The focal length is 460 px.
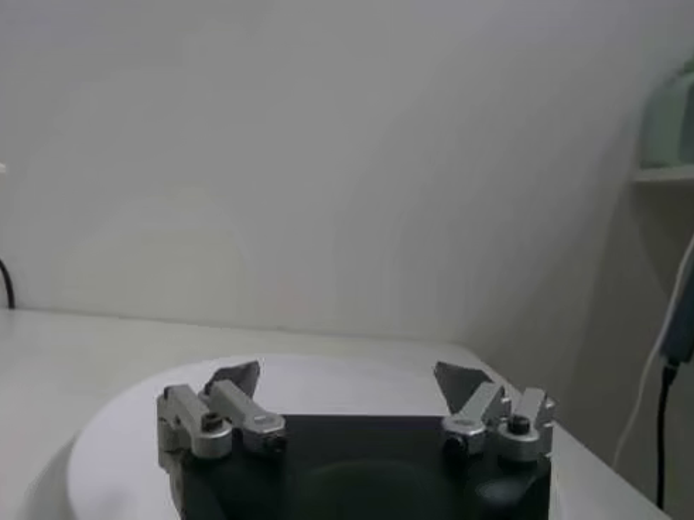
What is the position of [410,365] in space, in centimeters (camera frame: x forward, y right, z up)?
(58.8, 8.0, -13.3)

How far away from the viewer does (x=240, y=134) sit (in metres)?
0.606

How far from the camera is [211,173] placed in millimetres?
609

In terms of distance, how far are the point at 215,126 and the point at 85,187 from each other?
18.8 cm

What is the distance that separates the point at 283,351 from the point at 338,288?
129 mm

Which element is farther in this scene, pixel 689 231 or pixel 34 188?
pixel 689 231

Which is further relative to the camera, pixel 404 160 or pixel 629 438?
pixel 629 438

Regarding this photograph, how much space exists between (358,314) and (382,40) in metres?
0.374

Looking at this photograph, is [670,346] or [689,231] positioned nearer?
[670,346]

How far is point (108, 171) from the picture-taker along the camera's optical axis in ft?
1.937

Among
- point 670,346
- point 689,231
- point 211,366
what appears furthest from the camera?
point 689,231

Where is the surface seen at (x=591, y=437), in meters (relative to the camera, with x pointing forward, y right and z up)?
(0.757, 0.393, -0.286)

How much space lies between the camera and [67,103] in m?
0.573

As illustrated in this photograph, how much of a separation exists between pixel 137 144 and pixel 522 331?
60.9 centimetres

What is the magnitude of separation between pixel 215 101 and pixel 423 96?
0.910ft

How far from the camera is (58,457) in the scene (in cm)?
31.2

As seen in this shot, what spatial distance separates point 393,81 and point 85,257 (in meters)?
0.476

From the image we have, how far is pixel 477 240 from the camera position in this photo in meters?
0.677

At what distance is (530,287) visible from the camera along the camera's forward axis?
2.299 feet

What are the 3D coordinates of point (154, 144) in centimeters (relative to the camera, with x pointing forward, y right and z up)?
(59.4, -25.2, 15.1)

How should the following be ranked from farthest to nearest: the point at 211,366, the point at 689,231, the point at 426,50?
the point at 689,231
the point at 426,50
the point at 211,366

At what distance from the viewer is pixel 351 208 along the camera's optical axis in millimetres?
643

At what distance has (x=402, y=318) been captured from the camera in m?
0.681
